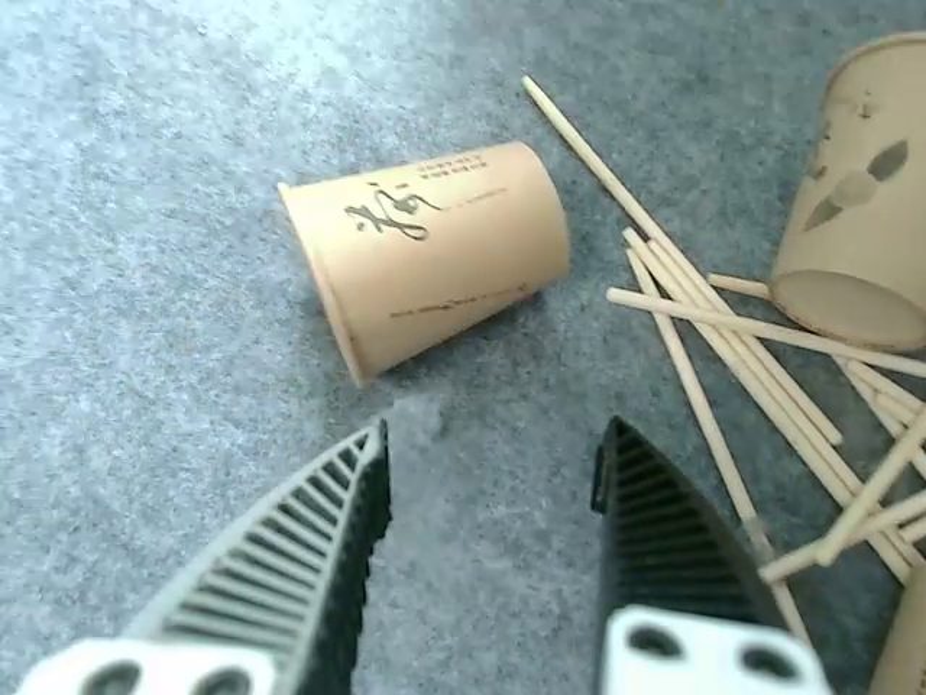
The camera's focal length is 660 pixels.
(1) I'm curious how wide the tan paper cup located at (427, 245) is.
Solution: 5.1 centimetres
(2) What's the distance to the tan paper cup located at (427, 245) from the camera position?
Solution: 18.3 centimetres
